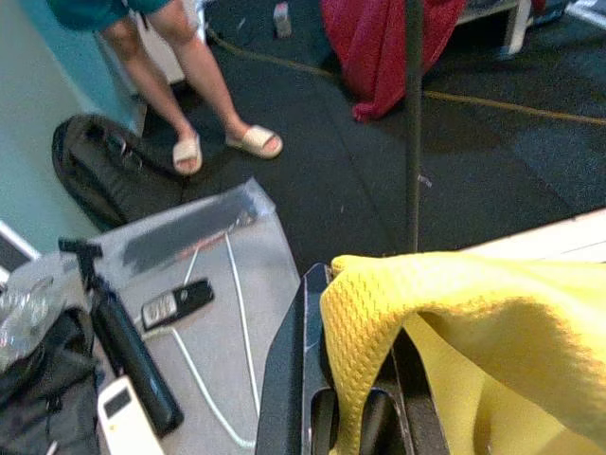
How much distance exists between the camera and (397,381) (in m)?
0.065

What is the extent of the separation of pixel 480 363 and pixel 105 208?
1.134 metres

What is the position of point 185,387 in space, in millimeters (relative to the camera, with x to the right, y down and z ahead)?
(-161, 211, 516)

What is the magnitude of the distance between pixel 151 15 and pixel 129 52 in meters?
0.155

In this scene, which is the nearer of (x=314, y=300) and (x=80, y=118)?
(x=314, y=300)

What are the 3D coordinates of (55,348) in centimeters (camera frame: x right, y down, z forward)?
(-31.7, 15.0, 48.7)

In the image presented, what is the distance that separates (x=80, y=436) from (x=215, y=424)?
0.157 m

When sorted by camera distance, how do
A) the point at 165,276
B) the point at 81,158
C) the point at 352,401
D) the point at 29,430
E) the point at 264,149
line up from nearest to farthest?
1. the point at 352,401
2. the point at 29,430
3. the point at 165,276
4. the point at 81,158
5. the point at 264,149

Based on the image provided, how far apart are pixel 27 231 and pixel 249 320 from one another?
624 millimetres

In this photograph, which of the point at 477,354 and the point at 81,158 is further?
the point at 81,158

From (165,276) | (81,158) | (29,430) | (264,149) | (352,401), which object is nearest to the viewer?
(352,401)

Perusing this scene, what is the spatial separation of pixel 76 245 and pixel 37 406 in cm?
29.4

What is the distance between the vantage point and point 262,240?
678mm

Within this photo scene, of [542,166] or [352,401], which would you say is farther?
[542,166]

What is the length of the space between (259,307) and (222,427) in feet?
0.565

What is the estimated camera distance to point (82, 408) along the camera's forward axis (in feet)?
1.570

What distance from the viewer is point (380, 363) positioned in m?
0.062

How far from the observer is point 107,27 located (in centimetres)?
106.9

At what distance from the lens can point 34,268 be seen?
719 millimetres

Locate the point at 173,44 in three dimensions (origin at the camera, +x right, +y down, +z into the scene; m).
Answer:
(-0.396, -0.563, 1.151)

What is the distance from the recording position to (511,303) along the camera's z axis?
0.060 m

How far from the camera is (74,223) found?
3.345 ft

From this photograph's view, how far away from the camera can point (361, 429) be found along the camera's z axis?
0.216 ft
